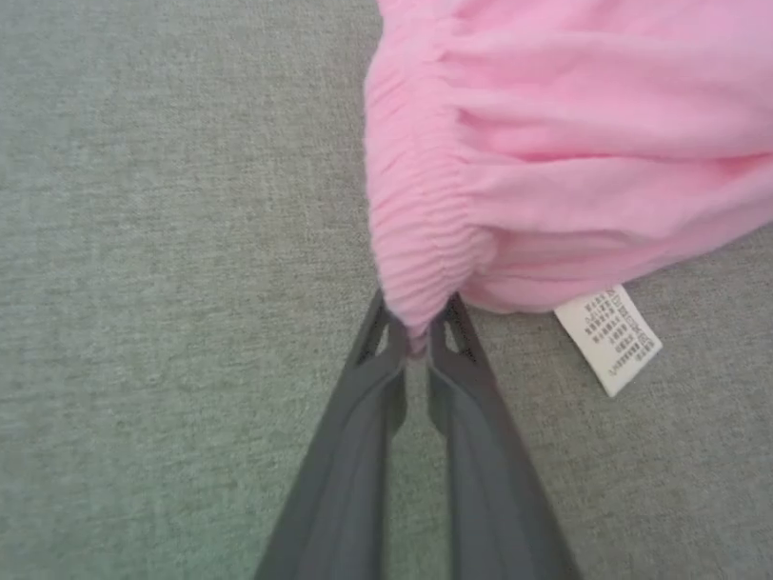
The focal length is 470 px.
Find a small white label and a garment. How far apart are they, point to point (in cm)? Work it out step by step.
Small white label: pixel (603, 321), depth ≈ 12.7 cm
Garment: pixel (641, 71), depth ≈ 10.9 cm
Gap in the image plane ≈ 6.2 cm
Depth gap = 12.7 − 10.9 = 1.8 cm
Straight-line distance = √(gap in the image plane² + depth gap²) = √(6.2² + 1.8²) = 6.5 cm
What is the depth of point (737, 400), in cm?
13.0
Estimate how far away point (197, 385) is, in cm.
10.7
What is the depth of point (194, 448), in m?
0.101
